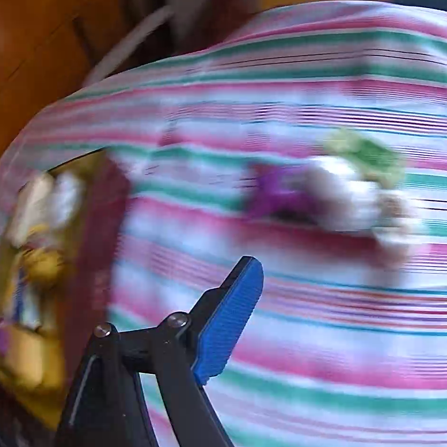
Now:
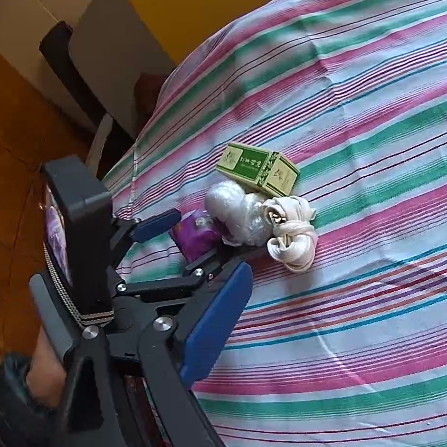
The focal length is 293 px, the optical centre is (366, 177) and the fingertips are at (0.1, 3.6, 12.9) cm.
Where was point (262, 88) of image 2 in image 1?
[384, 79]
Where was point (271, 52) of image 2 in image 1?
[410, 54]
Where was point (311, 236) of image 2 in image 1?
[415, 240]
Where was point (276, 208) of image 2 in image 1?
[398, 202]
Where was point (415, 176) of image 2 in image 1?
out of view
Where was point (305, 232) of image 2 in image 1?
[414, 235]
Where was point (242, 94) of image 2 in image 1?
[364, 73]
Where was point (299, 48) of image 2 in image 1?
[435, 66]
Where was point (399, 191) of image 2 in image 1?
out of view
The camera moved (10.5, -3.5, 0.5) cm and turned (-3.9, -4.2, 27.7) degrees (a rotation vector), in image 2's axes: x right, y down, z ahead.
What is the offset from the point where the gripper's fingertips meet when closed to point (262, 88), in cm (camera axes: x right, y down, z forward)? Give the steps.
In image 1: (384, 79)
Lens distortion: too large to triangulate
Depth ≈ 30.1 cm
Right of the camera ≈ -11.6 cm
Down from the camera ≈ -10.0 cm
From the fingertips = (right, down, depth) - fingertips = (-11.6, -10.0, 30.1) - (0.1, 3.6, 12.9) = (-11.7, -13.6, 17.2) cm
Would the fingertips close on that exact spot? no
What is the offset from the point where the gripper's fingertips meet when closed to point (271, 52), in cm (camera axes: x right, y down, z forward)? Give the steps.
In image 1: (410, 54)
Lens distortion: too large to triangulate
Depth ≈ 29.7 cm
Right of the camera ≈ -10.7 cm
Down from the camera ≈ -14.1 cm
From the fingertips = (right, down, depth) - fingertips = (-10.7, -14.1, 29.7) - (0.1, 3.6, 12.9) = (-10.8, -17.7, 16.8) cm
Would the fingertips close on that exact spot? no
